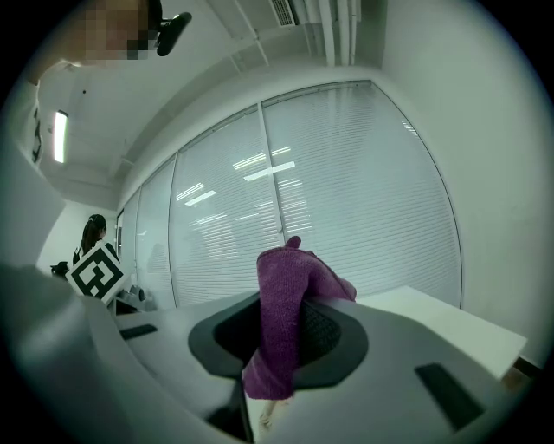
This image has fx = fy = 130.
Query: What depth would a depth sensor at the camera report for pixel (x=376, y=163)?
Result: Around 62.2 centimeters.
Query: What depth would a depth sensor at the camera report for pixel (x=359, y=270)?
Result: Around 58.8 centimeters.
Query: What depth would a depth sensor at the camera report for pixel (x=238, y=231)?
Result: Around 81.2 centimeters.
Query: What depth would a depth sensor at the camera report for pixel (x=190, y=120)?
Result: Around 128.8 centimeters.
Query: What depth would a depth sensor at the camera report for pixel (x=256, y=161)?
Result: Around 86.0 centimeters.
